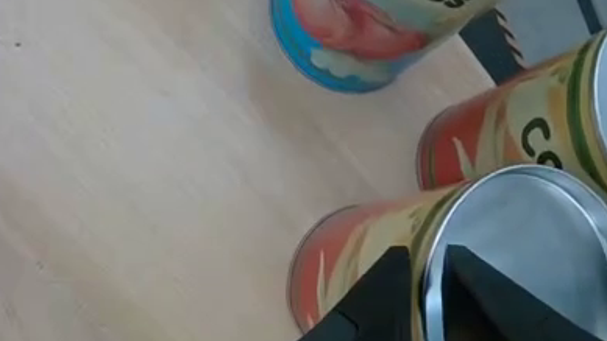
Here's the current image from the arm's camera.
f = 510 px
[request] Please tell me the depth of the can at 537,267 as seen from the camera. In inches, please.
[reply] Approximately 4.6 in.
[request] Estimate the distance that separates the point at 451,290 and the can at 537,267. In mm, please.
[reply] Approximately 39 mm.
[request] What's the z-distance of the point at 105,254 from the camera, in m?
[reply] Approximately 0.174 m.
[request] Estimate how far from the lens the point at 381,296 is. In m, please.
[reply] Approximately 0.077 m.
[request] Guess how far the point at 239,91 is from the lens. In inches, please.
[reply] Approximately 7.8 in.
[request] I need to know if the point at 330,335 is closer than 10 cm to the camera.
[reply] Yes.
